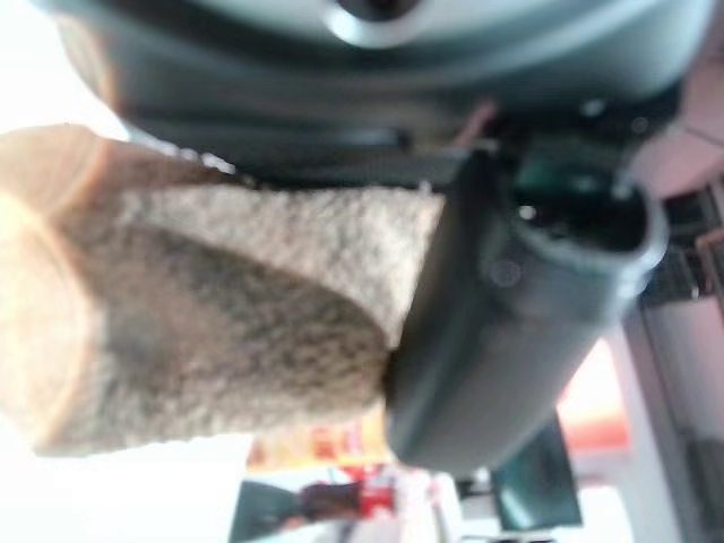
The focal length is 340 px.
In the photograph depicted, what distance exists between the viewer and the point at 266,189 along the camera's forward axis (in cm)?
11.2

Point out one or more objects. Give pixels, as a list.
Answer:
- cloth (203,318)

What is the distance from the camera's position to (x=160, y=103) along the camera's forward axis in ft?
0.186

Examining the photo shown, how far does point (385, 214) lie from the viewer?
0.109 metres

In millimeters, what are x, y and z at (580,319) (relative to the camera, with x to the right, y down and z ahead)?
(30, 5, 50)

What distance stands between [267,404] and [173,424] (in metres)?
0.025

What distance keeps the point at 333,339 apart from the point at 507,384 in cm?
4.6

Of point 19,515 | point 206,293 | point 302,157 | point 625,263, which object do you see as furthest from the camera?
point 19,515

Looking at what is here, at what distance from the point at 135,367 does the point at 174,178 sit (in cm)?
5.2

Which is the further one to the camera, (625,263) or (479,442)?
(479,442)

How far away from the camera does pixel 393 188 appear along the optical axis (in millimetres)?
103

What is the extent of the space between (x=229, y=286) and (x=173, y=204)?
2.7cm

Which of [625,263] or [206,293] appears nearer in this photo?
[625,263]

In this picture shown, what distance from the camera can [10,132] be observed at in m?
0.086

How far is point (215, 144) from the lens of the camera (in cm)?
6.9

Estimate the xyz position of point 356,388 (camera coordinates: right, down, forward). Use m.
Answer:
(-0.005, 0.027, 0.087)

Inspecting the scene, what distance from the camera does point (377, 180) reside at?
0.084 metres

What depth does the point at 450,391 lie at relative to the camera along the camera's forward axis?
2.56 inches
